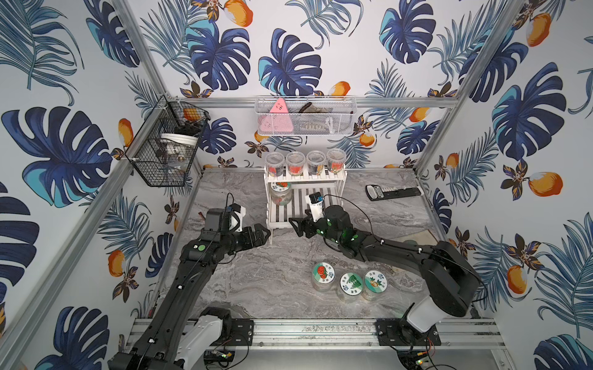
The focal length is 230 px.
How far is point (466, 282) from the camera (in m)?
0.472
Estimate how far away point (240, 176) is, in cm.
122.0
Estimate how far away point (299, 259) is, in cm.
93.0
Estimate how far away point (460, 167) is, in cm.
96.3
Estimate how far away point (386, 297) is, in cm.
83.5
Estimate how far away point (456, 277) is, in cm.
48.4
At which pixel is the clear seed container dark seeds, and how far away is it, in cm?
(316, 159), 80.1 cm
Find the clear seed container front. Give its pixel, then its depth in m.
(295, 161), 0.795 m
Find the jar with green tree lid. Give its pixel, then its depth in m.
(349, 289), 0.772 m
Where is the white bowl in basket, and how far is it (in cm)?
(184, 139), 81.3 cm
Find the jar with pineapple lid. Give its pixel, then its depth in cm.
(376, 282), 78.5 cm
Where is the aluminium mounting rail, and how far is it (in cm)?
(272, 334), 77.2 cm
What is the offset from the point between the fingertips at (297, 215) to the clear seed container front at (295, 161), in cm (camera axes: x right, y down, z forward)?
-0.5, -19.0, -4.6
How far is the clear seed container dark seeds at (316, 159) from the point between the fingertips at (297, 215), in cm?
21.2
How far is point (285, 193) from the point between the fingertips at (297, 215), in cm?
10.1
